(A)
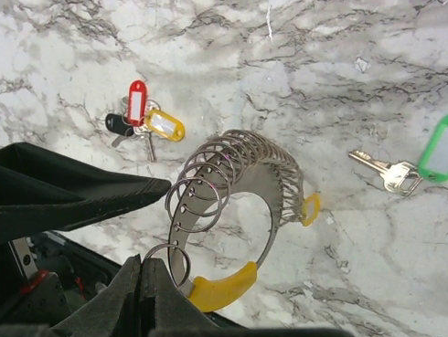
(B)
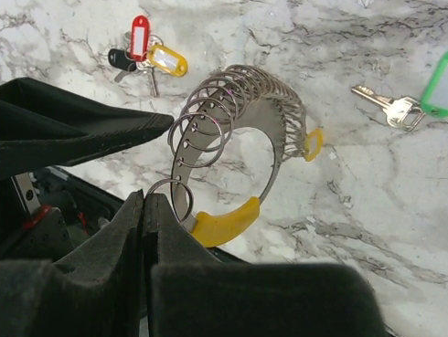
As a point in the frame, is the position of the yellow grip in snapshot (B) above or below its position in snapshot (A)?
above

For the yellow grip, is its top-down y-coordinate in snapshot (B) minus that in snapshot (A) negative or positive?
negative

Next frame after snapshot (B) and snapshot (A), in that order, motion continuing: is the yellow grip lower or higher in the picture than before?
lower

